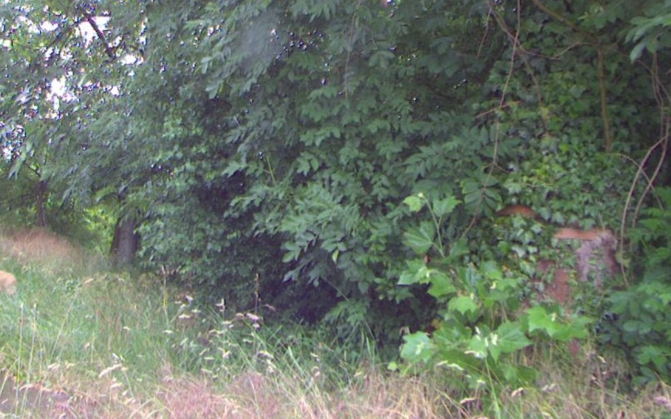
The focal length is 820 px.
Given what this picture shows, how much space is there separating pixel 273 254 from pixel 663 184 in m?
2.54

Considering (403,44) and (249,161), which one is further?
(249,161)

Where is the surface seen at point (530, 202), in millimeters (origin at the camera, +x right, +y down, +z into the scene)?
(963, -37, 4507)

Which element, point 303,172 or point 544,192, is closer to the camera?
point 544,192

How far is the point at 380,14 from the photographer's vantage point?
4352 mm

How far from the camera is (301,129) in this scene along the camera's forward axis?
469 cm

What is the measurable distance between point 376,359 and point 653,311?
1.39 meters

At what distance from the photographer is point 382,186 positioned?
15.6 ft

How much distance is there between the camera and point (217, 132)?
5.48 metres

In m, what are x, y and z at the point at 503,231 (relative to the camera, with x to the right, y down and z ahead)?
(0.84, 0.11, 4.59)

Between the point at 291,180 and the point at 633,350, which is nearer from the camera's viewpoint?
the point at 633,350

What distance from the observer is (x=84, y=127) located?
1222 centimetres

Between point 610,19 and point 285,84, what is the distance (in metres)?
1.88

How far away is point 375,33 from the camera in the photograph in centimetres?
417

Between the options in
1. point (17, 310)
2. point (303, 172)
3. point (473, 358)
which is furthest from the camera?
point (17, 310)

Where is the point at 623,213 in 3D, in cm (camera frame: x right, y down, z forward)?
(140, 2, 452)

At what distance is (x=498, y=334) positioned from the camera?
4.36 m

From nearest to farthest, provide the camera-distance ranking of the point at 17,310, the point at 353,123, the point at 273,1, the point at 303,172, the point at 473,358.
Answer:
the point at 473,358 → the point at 273,1 → the point at 353,123 → the point at 303,172 → the point at 17,310

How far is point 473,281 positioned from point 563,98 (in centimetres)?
102

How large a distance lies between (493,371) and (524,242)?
0.96 metres

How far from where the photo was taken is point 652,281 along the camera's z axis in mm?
4567

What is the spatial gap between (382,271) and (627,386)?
1.28m

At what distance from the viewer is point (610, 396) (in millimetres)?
4282
